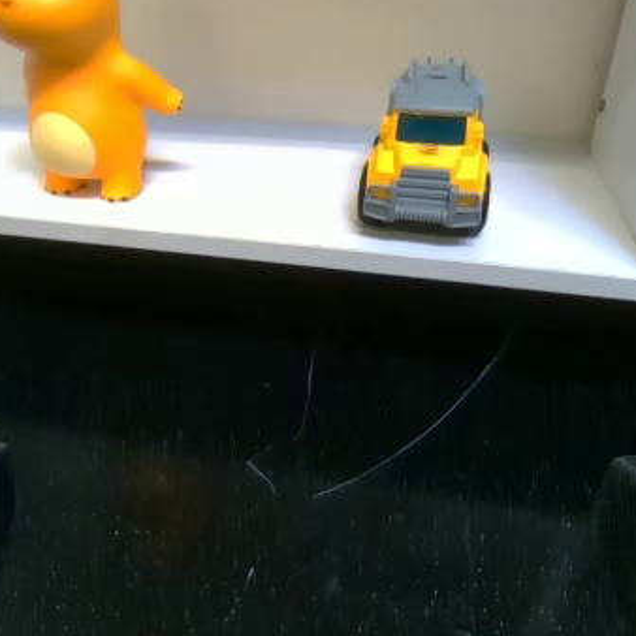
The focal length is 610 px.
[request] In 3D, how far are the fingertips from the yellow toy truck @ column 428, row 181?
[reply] Estimated at 21.6 centimeters.
